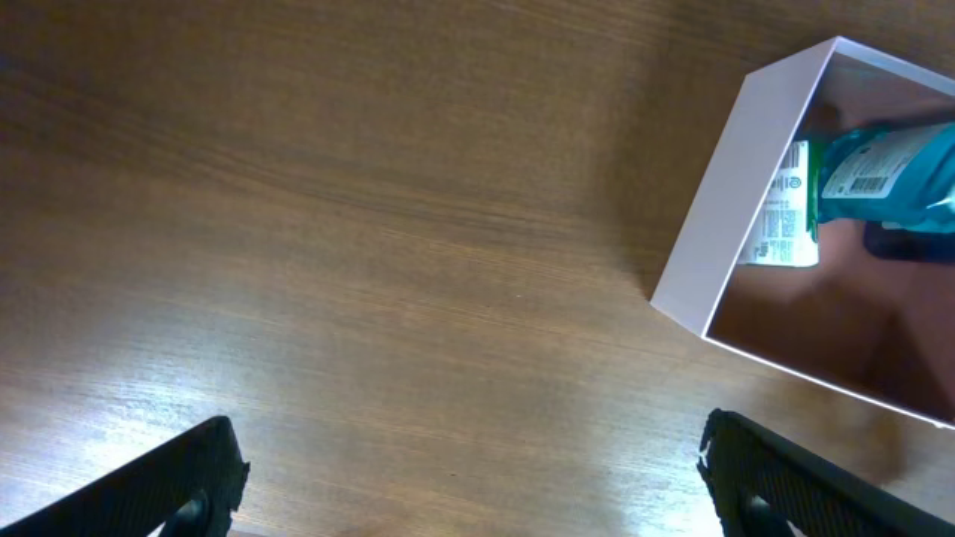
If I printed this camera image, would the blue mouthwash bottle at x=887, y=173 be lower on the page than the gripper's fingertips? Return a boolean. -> False.
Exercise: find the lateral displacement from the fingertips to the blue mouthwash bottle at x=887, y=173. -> Looks like 25.0cm right.
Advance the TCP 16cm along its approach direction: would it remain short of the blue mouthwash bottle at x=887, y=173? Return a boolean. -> true
